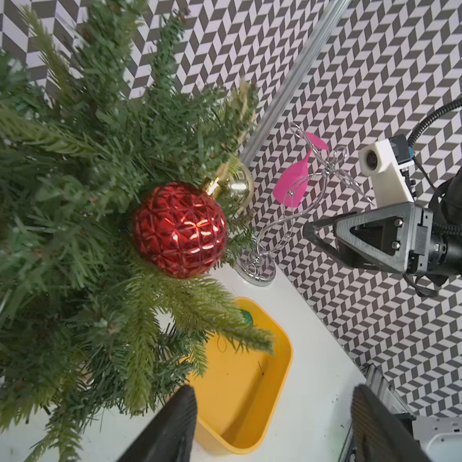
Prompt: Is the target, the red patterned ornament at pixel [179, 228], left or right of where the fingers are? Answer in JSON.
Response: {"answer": "left"}

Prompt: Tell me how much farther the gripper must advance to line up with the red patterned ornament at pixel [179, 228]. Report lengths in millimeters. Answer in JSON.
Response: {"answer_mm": 64}

